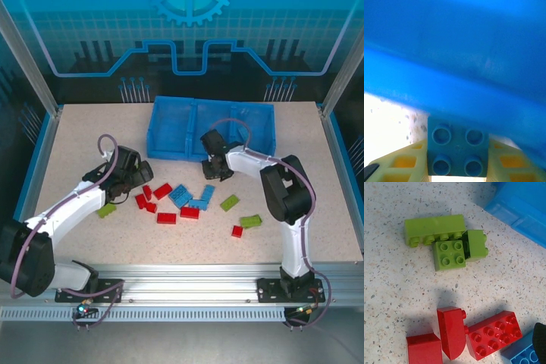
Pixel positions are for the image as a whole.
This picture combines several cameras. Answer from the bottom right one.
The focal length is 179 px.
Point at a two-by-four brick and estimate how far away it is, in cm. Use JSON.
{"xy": [494, 335], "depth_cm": 20.1}
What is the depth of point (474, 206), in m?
0.238
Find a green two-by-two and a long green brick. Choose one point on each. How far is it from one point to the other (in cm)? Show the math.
Green two-by-two: pixel (450, 255), depth ≈ 19.9 cm
Long green brick: pixel (434, 229), depth ≈ 18.5 cm
Difference across the image ≈ 3.0 cm
Depth difference = 19.9 − 18.5 = 1.4 cm
Distance = √(difference across the image² + depth difference²) = √(3.0² + 1.4²) = 3.3 cm
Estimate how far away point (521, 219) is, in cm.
20.2
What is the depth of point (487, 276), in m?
0.229
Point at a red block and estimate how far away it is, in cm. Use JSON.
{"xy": [423, 355], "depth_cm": 16.5}
